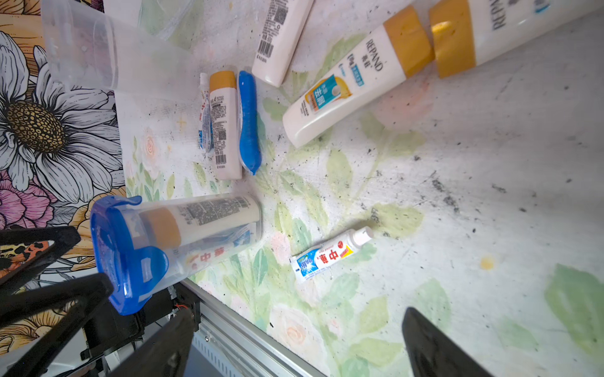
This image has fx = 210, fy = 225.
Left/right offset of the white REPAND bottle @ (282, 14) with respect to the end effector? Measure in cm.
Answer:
Close to 1.4 centimeters left.
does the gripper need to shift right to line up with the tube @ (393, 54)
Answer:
Yep.
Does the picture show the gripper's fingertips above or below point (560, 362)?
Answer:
The gripper's fingertips appear above point (560, 362) in the picture.
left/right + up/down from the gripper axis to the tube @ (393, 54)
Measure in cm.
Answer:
Shift 6.4 centimeters right and 10.4 centimeters up.
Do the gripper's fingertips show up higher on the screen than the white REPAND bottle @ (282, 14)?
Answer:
Nope.
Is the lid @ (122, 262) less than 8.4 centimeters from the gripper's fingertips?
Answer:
Nope.
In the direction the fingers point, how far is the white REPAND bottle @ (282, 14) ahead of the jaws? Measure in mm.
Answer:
About 167 millimeters.
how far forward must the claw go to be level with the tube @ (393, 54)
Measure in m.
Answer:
About 0.104 meters.
